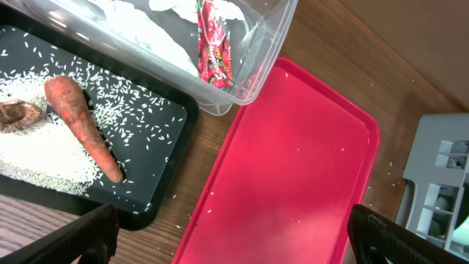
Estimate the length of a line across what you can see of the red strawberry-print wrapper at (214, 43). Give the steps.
Physical span ≈ 4.7 cm
Edges: (197, 44), (228, 43)
Span in pixels = √((228 − 197)² + (44 − 43)²) = 31 px
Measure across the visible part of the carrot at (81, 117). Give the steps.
Physical span ≈ 13.0 cm
Edges: (52, 78), (119, 168)
Span in pixels = √((119 − 52)² + (168 − 78)²) = 112 px
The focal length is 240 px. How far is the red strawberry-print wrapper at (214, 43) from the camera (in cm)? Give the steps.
Distance from the camera = focal length × physical span / span in pixels = 240 × 4.7 / 31 = 36.4 cm
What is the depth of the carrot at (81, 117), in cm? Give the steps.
Distance from the camera = focal length × physical span / span in pixels = 240 × 13.0 / 112 = 27.9 cm
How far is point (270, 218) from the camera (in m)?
0.400
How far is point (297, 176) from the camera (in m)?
0.421
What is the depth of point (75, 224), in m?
0.074
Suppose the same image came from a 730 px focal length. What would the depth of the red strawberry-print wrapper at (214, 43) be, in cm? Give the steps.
Distance from the camera = focal length × physical span / span in pixels = 730 × 4.7 / 31 = 110.7 cm
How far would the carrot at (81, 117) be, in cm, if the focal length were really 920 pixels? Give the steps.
Distance from the camera = focal length × physical span / span in pixels = 920 × 13.0 / 112 = 106.8 cm
